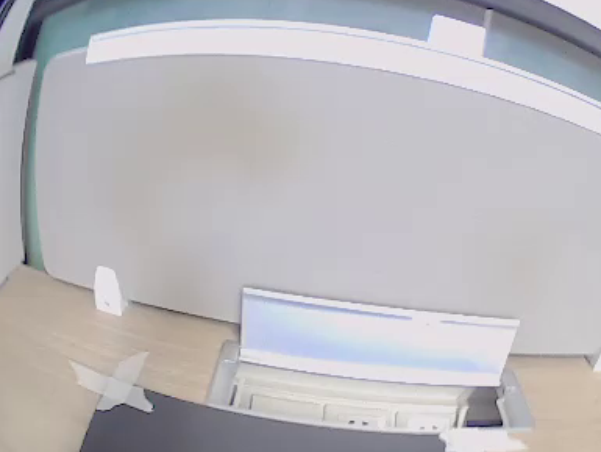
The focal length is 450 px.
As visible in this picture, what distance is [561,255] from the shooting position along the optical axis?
0.419 m

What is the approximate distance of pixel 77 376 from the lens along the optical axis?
382mm

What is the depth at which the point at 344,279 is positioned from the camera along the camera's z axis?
45.9 cm

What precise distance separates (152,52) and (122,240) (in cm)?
22.1

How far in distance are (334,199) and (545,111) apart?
0.228 m

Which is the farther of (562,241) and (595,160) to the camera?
(562,241)

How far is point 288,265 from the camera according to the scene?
1.508ft

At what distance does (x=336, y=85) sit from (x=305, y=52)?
0.043 meters

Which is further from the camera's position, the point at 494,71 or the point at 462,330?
the point at 462,330

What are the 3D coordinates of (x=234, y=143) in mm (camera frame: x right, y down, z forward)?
(-65, -79, 412)

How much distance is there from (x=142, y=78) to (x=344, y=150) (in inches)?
8.96

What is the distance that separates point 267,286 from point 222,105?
19.9 centimetres

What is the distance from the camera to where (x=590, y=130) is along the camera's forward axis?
356 millimetres

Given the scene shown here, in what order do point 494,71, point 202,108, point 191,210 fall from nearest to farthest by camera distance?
1. point 494,71
2. point 202,108
3. point 191,210

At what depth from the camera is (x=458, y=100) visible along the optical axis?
0.370 meters

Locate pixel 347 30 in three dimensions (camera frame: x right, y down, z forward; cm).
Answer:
(3.5, -17.5, 35.5)

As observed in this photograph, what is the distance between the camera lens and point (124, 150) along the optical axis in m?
0.427

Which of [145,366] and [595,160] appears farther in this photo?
[145,366]

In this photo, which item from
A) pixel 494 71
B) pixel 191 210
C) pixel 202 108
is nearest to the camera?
pixel 494 71

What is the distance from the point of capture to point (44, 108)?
414mm

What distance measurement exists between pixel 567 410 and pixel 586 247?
19.9 cm

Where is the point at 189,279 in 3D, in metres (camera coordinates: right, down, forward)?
(-0.128, 0.058, 0.483)

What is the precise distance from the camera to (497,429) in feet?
1.247
